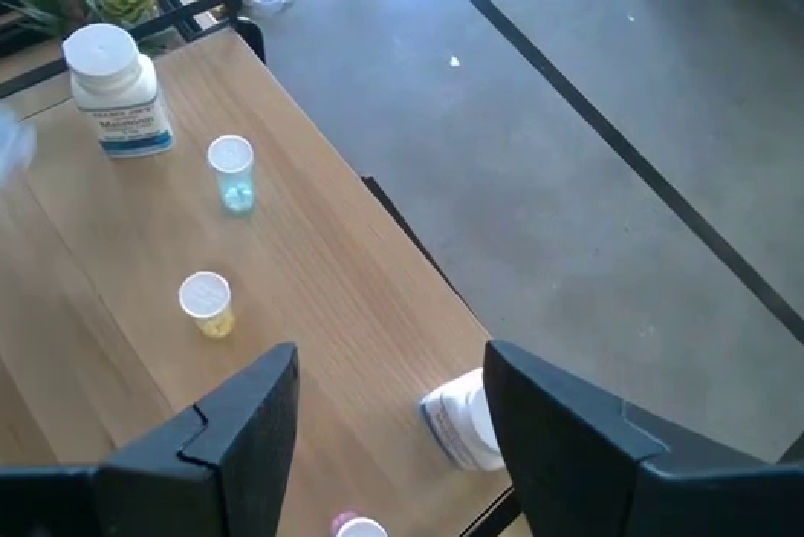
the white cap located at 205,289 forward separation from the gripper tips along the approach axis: 15 cm
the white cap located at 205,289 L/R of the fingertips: left
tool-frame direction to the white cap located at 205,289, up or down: down
